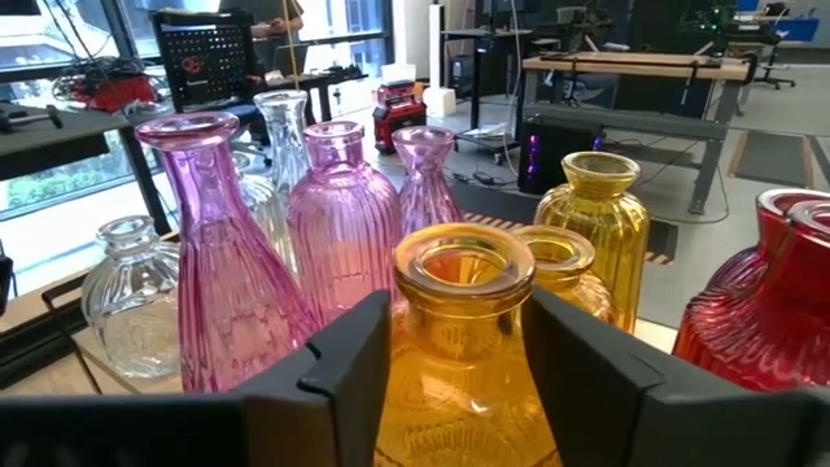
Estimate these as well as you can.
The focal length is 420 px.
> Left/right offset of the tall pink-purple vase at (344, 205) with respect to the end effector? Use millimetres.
51 millimetres left to line up with the tall pink-purple vase at (344, 205).
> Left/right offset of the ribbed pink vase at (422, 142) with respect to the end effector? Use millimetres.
12 millimetres left to line up with the ribbed pink vase at (422, 142).
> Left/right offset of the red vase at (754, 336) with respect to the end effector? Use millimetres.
84 millimetres right to line up with the red vase at (754, 336).
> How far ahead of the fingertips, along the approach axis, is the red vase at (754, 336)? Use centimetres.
0.6 centimetres from the fingertips.
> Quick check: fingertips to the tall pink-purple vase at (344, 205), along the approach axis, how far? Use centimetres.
10.8 centimetres ahead.
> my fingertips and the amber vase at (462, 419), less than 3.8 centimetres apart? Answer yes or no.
yes
